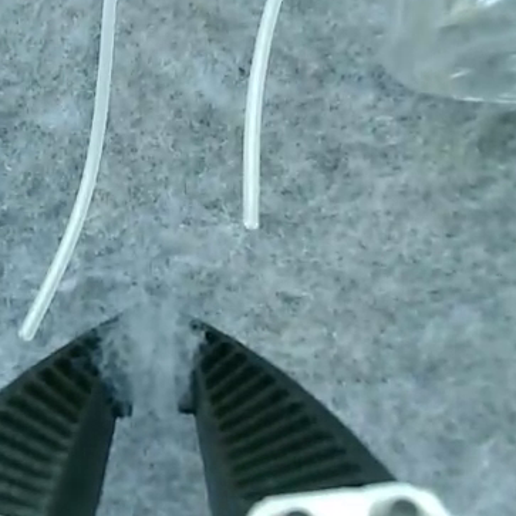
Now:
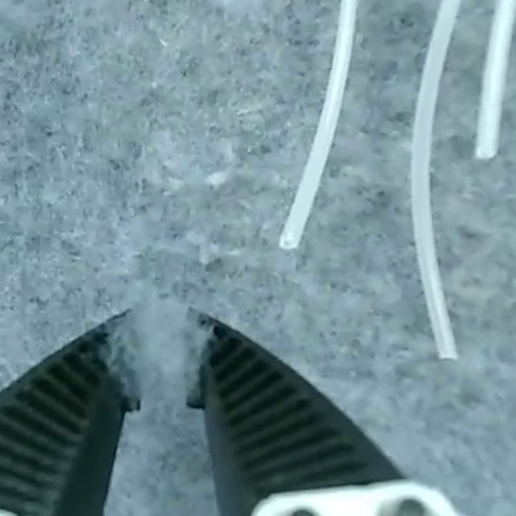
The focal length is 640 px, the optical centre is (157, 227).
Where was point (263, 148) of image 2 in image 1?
[109, 247]
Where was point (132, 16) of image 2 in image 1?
out of view
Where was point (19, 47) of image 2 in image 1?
out of view
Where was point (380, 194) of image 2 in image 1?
[212, 273]
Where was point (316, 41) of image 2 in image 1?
[136, 147]
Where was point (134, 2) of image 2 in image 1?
out of view
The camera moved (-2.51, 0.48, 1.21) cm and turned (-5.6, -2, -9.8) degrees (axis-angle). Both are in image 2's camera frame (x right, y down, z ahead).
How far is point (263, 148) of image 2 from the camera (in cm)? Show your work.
In image 1: (109, 247)
Lens distortion: small
With the camera's turn undone = (109, 247) rotated by (5.6, 2, 9.8) degrees = (134, 178)
Shift in x = 134 - 263 = -129 px
Pixels from centre = 134 - 157 = -23 px
Depth = (focal length * move right - pixels from centre * move ahead) / shift = (640 * (-2.51) - (-23) * 1.21) / (-129) = (-1606.4 - (-27.83)) / (-129) = -1578.57 / (-129) = 12.2 cm
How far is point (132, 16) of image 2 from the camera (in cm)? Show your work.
In image 1: out of view, so can't triangulate
Depth: about 13.1 cm
